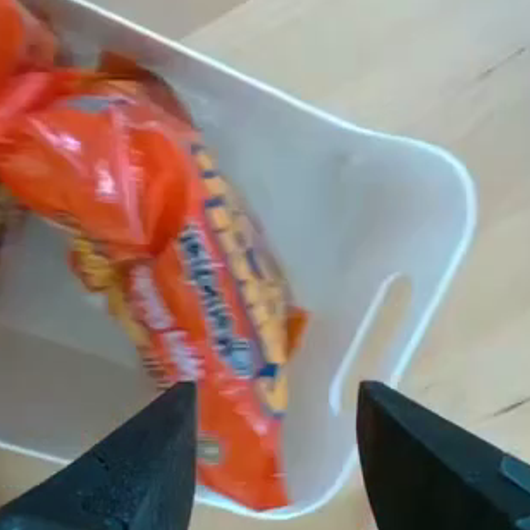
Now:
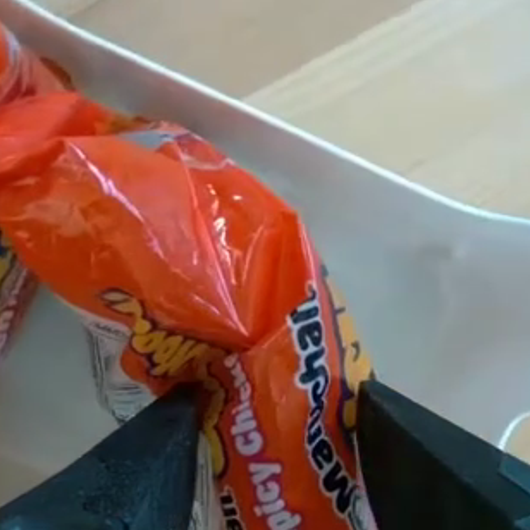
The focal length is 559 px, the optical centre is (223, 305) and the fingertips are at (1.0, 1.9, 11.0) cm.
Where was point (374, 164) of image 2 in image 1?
[287, 94]
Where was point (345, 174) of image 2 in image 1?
[266, 102]
